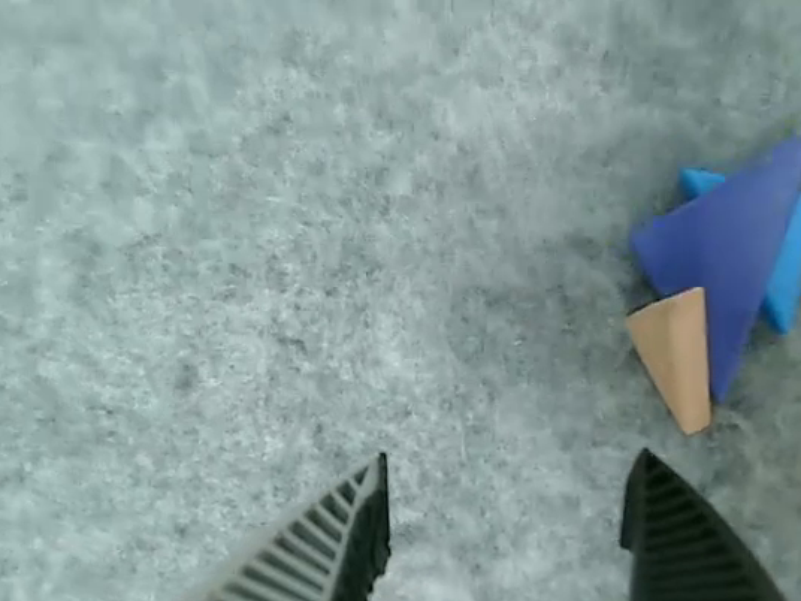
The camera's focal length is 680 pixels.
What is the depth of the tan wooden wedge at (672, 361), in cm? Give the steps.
Actual size: about 1.6 cm
Edge pixels: (643, 363), (707, 360)
Apparent size = sqrt((707 - 643)^2 + (363 - 360)^2) = 64 px
Distance = focal length * actual size / apparent size = 680 * 1.6 / 64 = 17.0 cm
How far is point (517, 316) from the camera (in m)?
0.170
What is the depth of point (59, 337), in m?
0.175
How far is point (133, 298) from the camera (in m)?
0.173
